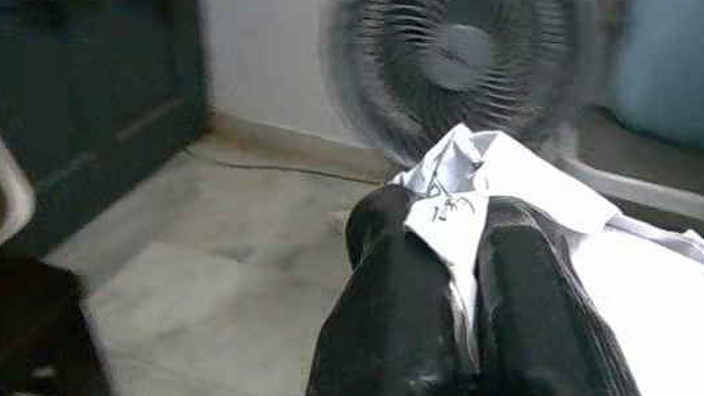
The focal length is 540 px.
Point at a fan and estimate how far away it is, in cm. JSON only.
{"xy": [459, 23], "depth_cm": 50.3}
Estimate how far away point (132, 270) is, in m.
1.106
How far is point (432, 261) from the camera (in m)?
0.066
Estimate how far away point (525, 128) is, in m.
0.528
